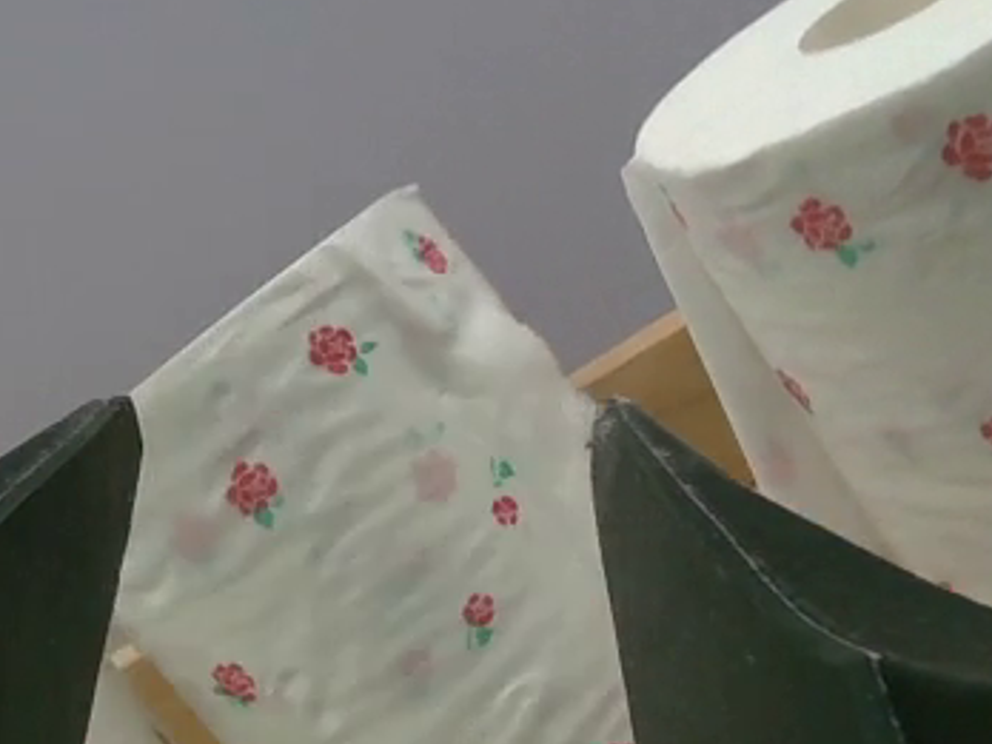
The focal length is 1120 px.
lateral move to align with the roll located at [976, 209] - Right 8.4 cm.
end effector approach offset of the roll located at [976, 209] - 2.5 cm.
